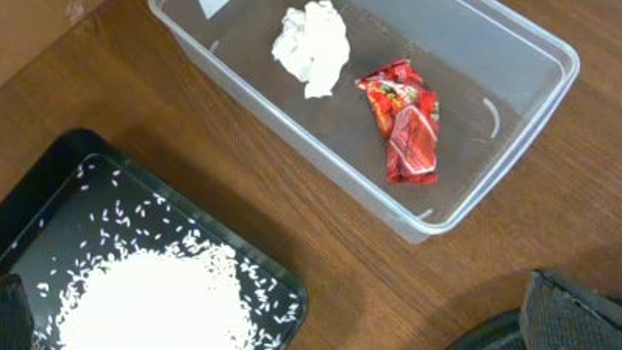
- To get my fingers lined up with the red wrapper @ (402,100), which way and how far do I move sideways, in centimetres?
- 10.4 cm right
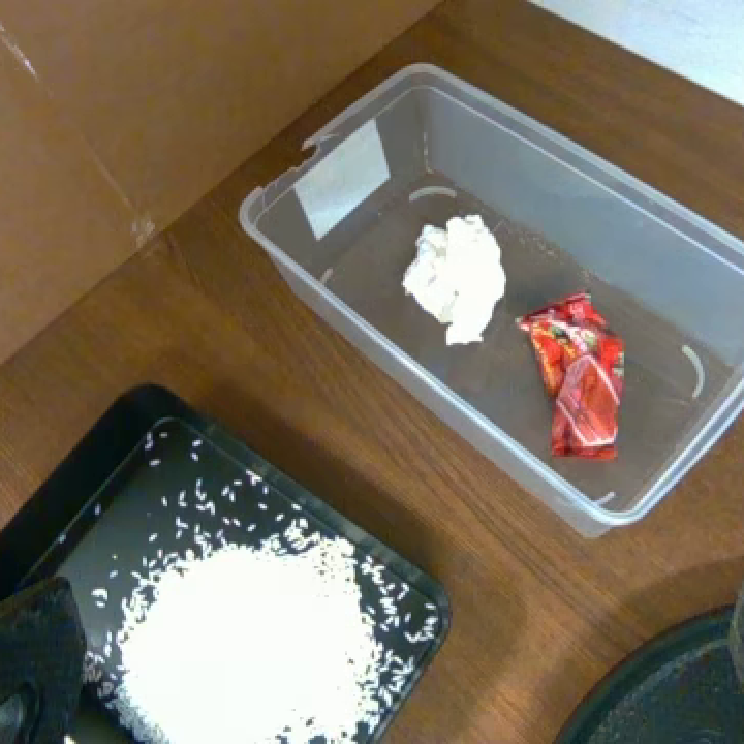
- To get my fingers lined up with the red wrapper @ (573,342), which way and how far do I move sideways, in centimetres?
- 10.4 cm right
